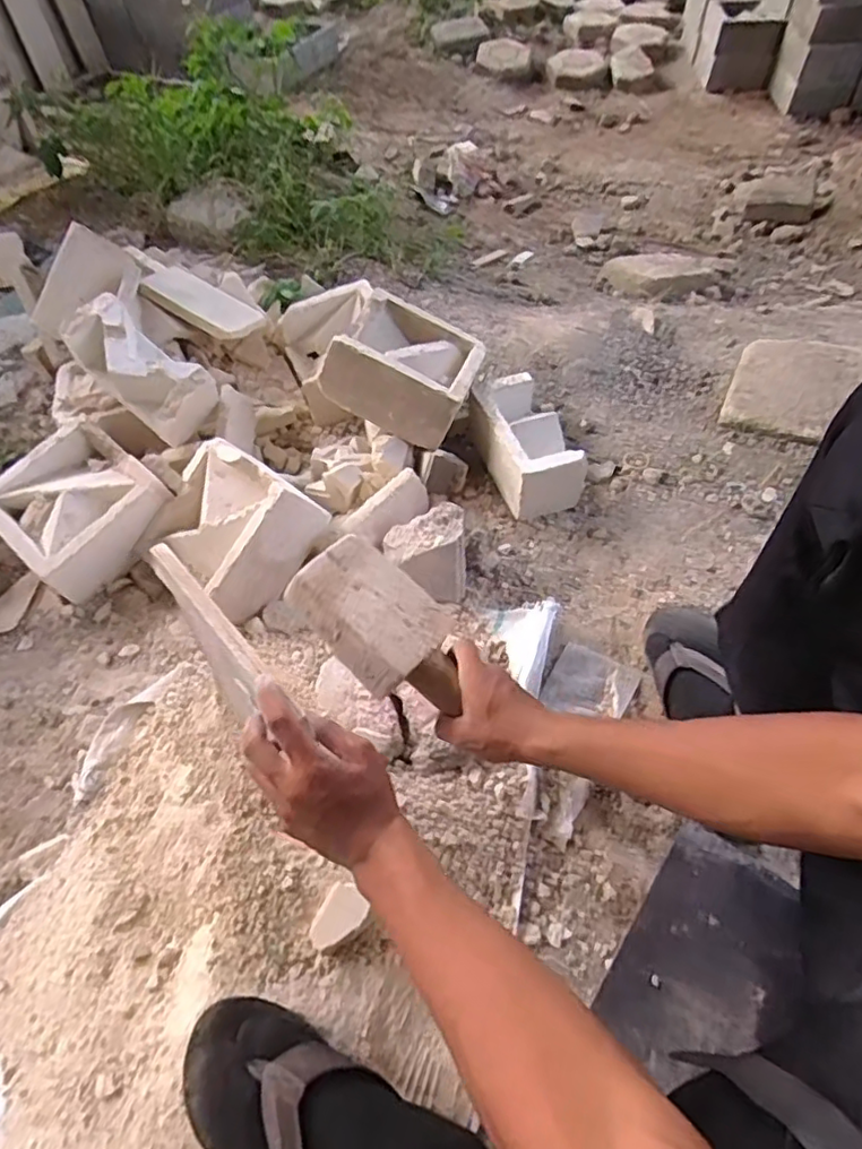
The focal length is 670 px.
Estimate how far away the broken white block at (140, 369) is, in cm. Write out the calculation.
Edge pixels: (76, 311), (203, 423)
True size ≈ 24.6 cm
Size in the image = √((203 - 76)² + (423 - 311)²) = 169 px
Distance = focal length · true size / size in the image = 670 · 24.6 / 169 = 97.5 cm
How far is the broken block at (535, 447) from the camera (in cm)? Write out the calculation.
Edge pixels: (484, 380), (557, 513)
True size ≈ 22.6 cm
Size in the image = √((557 - 484)² + (513 - 380)²) = 152 px
Distance = focal length · true size / size in the image = 670 · 22.6 / 152 = 99.6 cm
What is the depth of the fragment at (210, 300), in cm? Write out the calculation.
Edge pixels: (148, 273), (259, 331)
True size ≈ 21.6 cm
Size in the image = √((259 - 148)² + (331 - 273)²) = 125 px
Distance = focal length · true size / size in the image = 670 · 21.6 / 125 = 115.8 cm
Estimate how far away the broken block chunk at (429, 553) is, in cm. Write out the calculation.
Edge pixels: (444, 501), (444, 604)
True size ≈ 13.8 cm
Size in the image = 604 - 501 = 103 px
Distance = focal length · true size / size in the image = 670 · 13.8 / 103 = 89.8 cm
